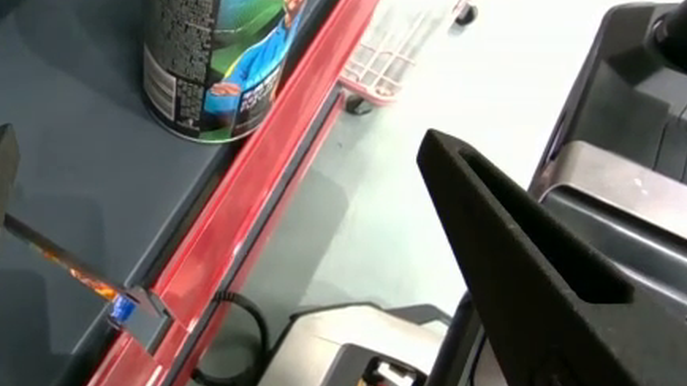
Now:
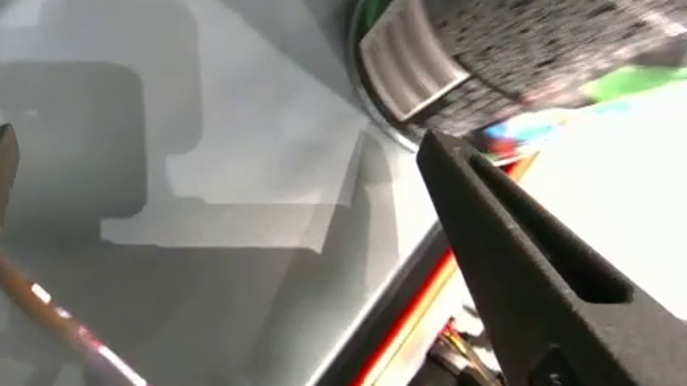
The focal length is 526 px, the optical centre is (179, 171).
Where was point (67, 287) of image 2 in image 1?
[7, 207]
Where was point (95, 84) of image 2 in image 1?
[20, 95]
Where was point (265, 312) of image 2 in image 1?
[132, 206]
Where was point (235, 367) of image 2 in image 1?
[116, 239]
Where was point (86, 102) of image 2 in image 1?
[14, 105]
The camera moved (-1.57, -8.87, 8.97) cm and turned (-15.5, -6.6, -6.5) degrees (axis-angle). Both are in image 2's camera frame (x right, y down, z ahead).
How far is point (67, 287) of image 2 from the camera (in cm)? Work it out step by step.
Same point in image 1: (7, 207)
Lens distortion: small
Without the rotation = (7, 207) rotated by (15.5, 6.6, 6.5) degrees = (74, 48)
Parallax in y = 48 - 287 = -239 px
Pixels from centre = 48 - 171 = -123 px
Depth = (focal length * move down - pixels from centre * move ahead) / parallax = (526 * (-8.87) - (-123) * 8.97) / (-239) = (-4665.62 - (-1103.31)) / (-239) = -3562.31 / (-239) = 14.9 cm
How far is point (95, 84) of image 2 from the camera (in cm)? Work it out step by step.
Same point in image 1: (20, 95)
Lens distortion: small
Without the rotation = (20, 95) rotated by (15.5, 6.6, 6.5) degrees = (92, -71)
Parallax in y = -71 - 84 = -155 px
Pixels from centre = -71 - 171 = -242 px
Depth = (focal length * move down - pixels from centre * move ahead) / parallax = (526 * (-8.87) - (-242) * 8.97) / (-155) = (-4665.62 - (-2170.74)) / (-155) = -2494.88 / (-155) = 16.1 cm
